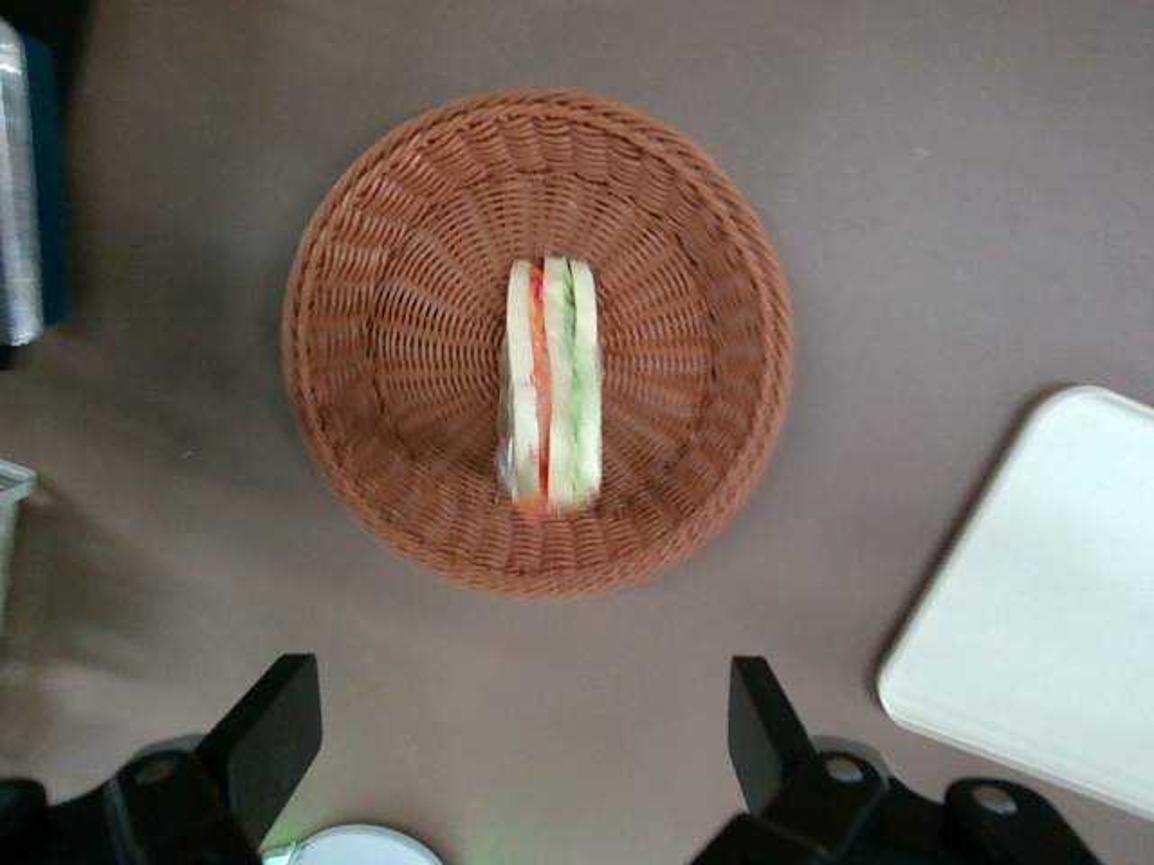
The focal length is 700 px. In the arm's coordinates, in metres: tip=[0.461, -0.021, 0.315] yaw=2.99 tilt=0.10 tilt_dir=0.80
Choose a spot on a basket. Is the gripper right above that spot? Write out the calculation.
Basket: at (702, 235)
Where the gripper would land: (577, 450)
Offset right in the picture ~ 0.069 m
Offset up in the picture ~ 0.108 m
Picture right, in the arm's axes = (cos(yaw), sin(yaw)) = (cos(2.99), sin(2.99)) = (-0.989, 0.151)
Picture up, in the arm's axes = (-sin(yaw), cos(yaw)) = (-0.151, -0.989)
Move = offset right * picture right + offset up * picture up = 0.069 * (-0.989, 0.151) + 0.108 * (-0.151, -0.989) = (-0.085, -0.096) m
New position = tip + move = (0.461, -0.021) + (-0.085, -0.096) = (0.376, -0.117) m
Length of the move = sqrt((-0.085)**2 + (-0.096)**2) = 0.128 m
Lined up (within 0.02 m)? 0.128 >= 0.02, so no
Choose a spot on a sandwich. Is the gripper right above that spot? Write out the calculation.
Sandwich: at (550, 406)
Where the gripper would land: (577, 450)
Offset right in the picture ~ -0.014 m
Offset up in the picture ~ 0.020 m
Picture right, in the arm's axes = (cos(yaw), sin(yaw)) = (cos(2.99), sin(2.99)) = (-0.989, 0.151)
Picture up, in the arm's axes = (-sin(yaw), cos(yaw)) = (-0.151, -0.989)
Move = offset right * picture right + offset up * picture up = -0.014 * (-0.989, 0.151) + 0.020 * (-0.151, -0.989) = (0.011, -0.022) m
New position = tip + move = (0.461, -0.021) + (0.011, -0.022) = (0.472, -0.043) m
Length of the move = sqrt(0.011**2 + (-0.022)**2) = 0.025 m
Lined up (within 0.02 m)? 0.025 >= 0.02, so no
